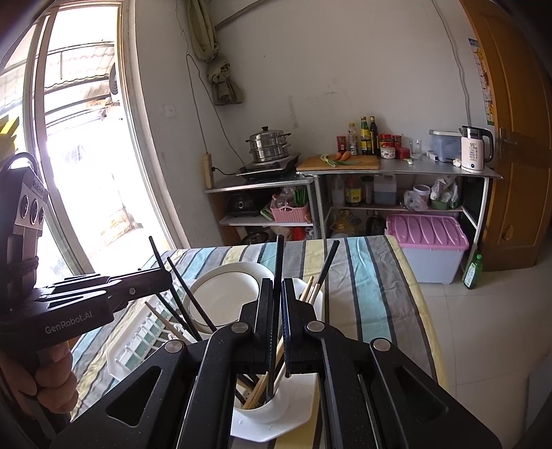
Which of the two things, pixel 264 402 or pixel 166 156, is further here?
pixel 166 156

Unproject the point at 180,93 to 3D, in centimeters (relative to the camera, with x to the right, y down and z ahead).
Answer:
(-61.1, -90.2, 106.7)

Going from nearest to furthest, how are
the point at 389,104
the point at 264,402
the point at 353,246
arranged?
the point at 264,402
the point at 353,246
the point at 389,104

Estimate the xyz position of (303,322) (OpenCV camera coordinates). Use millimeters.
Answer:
(13, 39, 85)

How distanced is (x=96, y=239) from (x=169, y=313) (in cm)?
355.8

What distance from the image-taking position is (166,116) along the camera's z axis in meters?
1.02

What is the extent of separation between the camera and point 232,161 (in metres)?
1.60

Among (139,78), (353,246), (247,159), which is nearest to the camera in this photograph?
(353,246)

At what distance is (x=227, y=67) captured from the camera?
1241 millimetres

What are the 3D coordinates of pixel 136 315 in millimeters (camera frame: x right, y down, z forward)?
(-313, 189, 382)

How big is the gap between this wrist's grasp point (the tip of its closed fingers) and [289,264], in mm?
343

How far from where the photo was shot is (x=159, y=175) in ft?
3.58

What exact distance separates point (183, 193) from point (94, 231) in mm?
2781

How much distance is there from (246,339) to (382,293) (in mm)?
335

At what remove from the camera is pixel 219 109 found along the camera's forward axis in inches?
56.53

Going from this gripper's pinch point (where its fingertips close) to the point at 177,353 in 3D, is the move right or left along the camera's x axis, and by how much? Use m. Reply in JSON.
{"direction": "left", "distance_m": 0.036}

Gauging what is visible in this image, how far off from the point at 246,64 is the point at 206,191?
1.05 meters

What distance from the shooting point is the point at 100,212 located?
8.422 feet

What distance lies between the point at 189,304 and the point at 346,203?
1.30 m

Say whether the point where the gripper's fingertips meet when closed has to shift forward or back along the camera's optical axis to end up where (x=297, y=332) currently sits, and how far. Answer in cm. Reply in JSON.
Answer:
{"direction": "back", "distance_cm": 5.0}

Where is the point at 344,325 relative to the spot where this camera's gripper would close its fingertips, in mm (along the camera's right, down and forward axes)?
(110, 111, 169)

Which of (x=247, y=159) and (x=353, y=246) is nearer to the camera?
(x=353, y=246)

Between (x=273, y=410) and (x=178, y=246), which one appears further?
(x=178, y=246)

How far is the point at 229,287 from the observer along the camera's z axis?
0.35m

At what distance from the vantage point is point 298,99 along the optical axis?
1291mm

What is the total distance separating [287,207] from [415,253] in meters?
0.79

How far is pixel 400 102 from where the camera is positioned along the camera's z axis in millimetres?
1019
